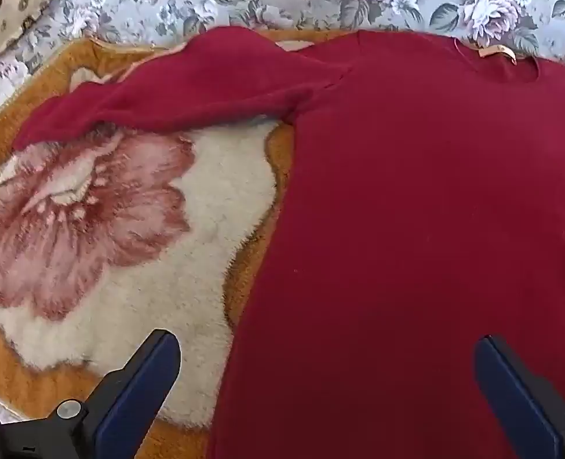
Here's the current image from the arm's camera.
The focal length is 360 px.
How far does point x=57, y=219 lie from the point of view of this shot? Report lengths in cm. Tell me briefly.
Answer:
About 24.6 centimetres.
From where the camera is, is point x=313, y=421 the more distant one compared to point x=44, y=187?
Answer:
No.
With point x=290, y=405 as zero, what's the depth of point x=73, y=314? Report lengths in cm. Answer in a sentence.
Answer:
I'd say 4.6 centimetres.
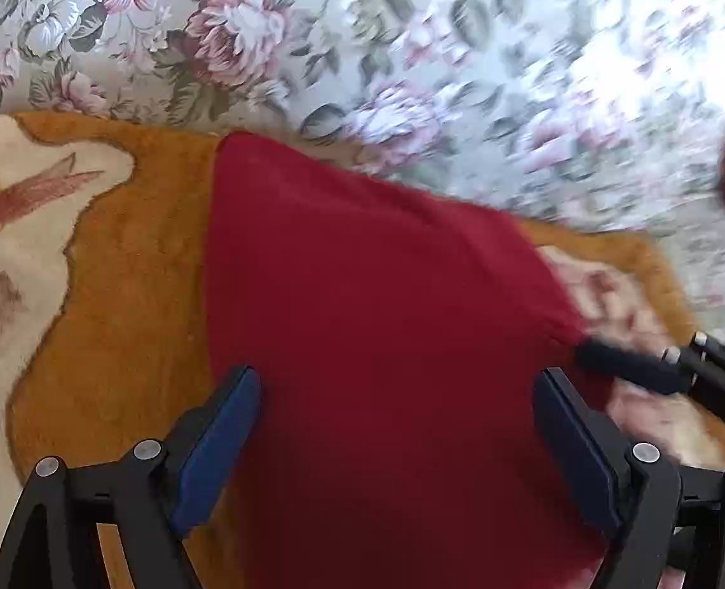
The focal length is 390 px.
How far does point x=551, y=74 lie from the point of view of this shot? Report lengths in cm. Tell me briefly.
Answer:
About 30.0 centimetres.
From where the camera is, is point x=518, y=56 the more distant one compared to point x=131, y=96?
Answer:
Yes.
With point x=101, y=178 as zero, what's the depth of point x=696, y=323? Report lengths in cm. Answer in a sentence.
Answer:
I'd say 12.0 centimetres.
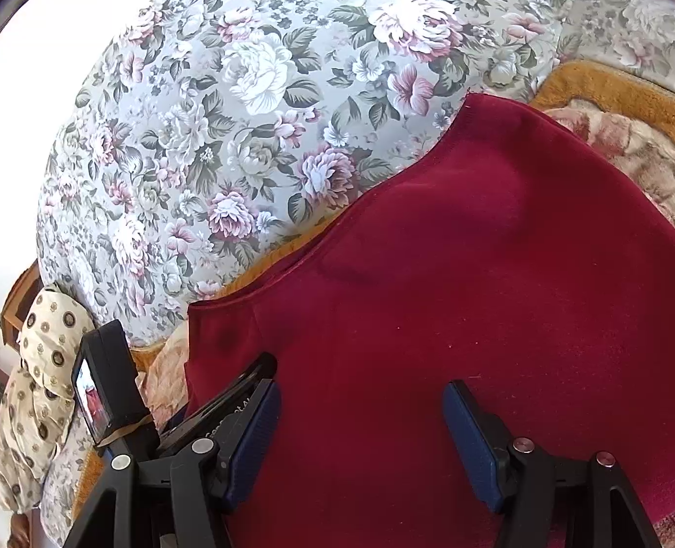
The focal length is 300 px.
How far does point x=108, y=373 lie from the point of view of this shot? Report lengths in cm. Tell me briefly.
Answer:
About 12.4 centimetres.
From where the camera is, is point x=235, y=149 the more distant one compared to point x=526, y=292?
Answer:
Yes.
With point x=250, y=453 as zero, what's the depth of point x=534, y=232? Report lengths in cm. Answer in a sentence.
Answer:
I'd say 4.9 centimetres.
